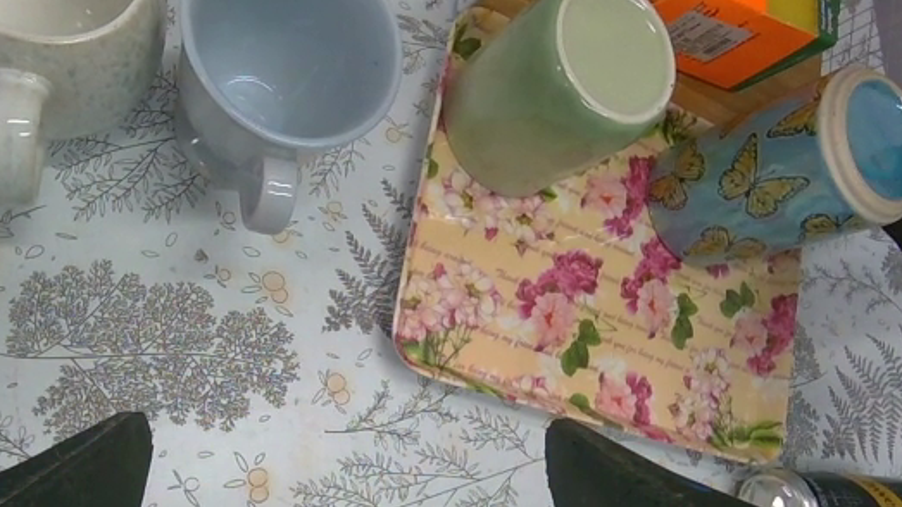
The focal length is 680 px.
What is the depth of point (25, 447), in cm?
28.7
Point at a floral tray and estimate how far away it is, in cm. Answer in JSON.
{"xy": [547, 300], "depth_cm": 39.3}
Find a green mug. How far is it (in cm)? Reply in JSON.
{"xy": [575, 81], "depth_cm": 30.0}
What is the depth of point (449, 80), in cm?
37.5
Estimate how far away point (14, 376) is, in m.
0.288
